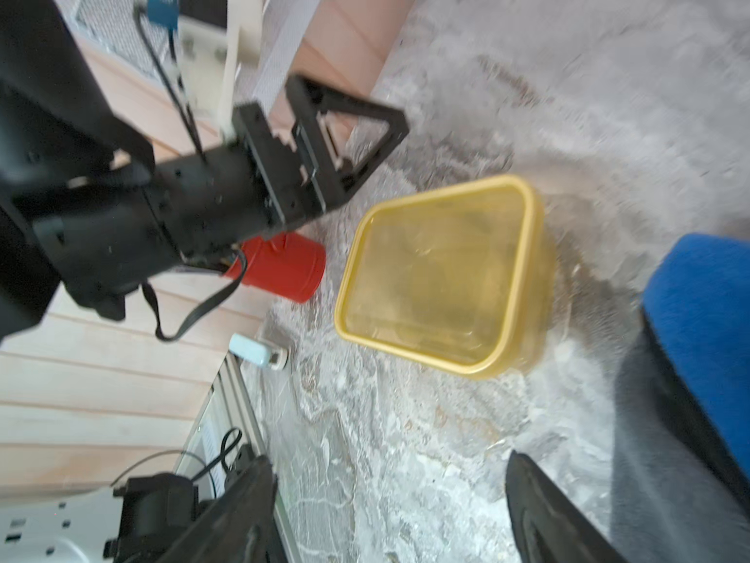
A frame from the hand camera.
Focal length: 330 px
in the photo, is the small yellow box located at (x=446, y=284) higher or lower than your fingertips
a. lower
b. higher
b

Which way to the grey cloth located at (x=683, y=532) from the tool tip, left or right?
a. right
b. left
a

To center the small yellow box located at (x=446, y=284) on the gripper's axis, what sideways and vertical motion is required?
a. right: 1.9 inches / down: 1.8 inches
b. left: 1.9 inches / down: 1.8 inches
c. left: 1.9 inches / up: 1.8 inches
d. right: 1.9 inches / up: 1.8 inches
a

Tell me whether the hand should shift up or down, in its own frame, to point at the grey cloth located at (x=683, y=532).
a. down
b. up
a

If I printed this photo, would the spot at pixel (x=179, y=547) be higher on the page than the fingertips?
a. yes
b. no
b

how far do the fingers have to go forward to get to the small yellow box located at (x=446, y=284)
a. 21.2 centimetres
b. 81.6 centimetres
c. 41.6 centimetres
a

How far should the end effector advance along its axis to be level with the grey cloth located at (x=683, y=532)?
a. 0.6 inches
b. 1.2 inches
a

